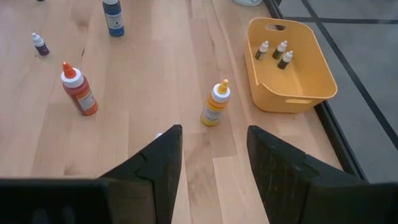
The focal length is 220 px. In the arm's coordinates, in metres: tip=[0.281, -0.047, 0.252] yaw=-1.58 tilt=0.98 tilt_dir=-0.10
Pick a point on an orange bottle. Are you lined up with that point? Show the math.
Orange bottle: pixel (215, 106)
Spot straight below the gripper: (178, 215)
Error right in the image ≈ 0.047 m
Error up in the image ≈ 0.146 m
Image right, in the arm's axes = (cos(yaw), sin(yaw)) = (cos(-1.58), sin(-1.58)) = (-0.009, -1.000)
Image up, in the arm's axes = (-sin(yaw), cos(yaw)) = (1.000, -0.009)
Move = error right × image right + error up × image up = 0.047 × (-0.009, -1.000) + 0.146 × (1.000, -0.009) = (0.146, -0.048) m
New position = tip + move = (0.281, -0.047) + (0.146, -0.048) = (0.427, -0.095) m
Length of the move = √(0.146² + (-0.048)²) = 0.154 m
Lined up (within 0.02 m)? 0.154 ≥ 0.02, so no
